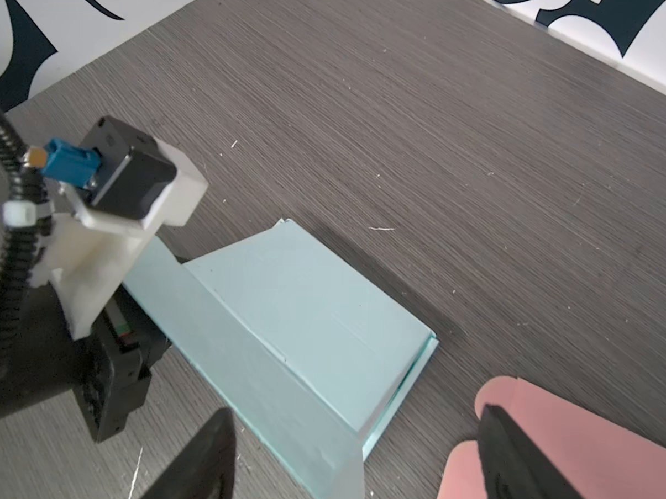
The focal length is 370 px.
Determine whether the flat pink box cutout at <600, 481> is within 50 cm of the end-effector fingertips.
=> Yes
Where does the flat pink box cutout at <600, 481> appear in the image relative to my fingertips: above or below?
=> Below
